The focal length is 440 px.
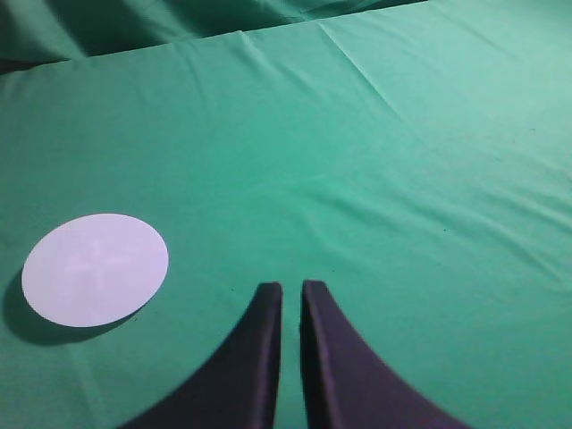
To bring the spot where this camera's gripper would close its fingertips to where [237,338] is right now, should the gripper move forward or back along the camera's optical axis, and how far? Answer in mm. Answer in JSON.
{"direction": "back", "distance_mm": 33}

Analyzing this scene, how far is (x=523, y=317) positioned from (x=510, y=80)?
37.0 centimetres

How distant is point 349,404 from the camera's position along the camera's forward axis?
0.216 ft

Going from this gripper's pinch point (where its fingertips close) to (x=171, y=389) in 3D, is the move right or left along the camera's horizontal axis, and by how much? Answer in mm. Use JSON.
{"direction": "left", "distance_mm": 86}

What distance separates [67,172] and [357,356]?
48.3 centimetres

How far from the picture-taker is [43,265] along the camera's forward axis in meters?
0.386

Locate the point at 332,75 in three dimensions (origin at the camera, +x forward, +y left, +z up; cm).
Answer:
(62.0, -6.6, 17.4)

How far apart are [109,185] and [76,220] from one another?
0.208ft

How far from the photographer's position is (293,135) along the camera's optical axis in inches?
20.78

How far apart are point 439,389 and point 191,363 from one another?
0.605ft

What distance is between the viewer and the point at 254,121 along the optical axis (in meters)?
0.547

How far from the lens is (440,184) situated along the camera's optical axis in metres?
0.466

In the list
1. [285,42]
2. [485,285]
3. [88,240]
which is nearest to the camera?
[485,285]

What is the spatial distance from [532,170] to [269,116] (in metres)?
0.306

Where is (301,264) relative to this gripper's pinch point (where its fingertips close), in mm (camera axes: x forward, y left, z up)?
(278, -12, -27)

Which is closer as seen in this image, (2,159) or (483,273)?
(483,273)

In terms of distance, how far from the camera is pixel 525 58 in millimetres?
642

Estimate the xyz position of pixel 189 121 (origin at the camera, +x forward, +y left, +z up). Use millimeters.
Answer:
(551, 120, 98)

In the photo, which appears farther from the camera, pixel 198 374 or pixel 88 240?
pixel 88 240

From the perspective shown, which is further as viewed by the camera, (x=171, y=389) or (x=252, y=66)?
(x=252, y=66)

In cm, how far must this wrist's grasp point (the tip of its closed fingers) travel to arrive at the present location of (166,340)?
26.2

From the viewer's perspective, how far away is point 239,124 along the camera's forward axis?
1.788ft

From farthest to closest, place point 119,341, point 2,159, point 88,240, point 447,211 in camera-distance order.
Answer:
point 2,159
point 447,211
point 88,240
point 119,341

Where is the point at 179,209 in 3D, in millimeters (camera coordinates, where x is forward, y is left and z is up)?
(447, 109, -10)

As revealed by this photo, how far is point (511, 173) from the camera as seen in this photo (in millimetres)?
476

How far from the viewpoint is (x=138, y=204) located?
454 mm

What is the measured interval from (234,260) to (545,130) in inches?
15.79
